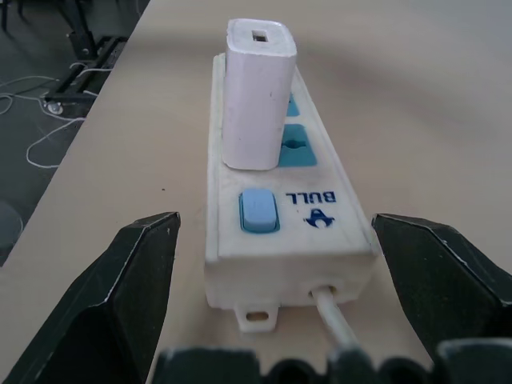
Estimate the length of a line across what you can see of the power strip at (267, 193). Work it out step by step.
Physical size ≈ 5.6 cm
Endpoints: (208, 192), (356, 196)
Size in pixels = sqrt((356 - 208)^2 + (196 - 192)^2) = 148 px
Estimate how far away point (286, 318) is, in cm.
12.6
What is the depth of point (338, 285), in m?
0.112
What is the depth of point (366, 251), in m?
0.102
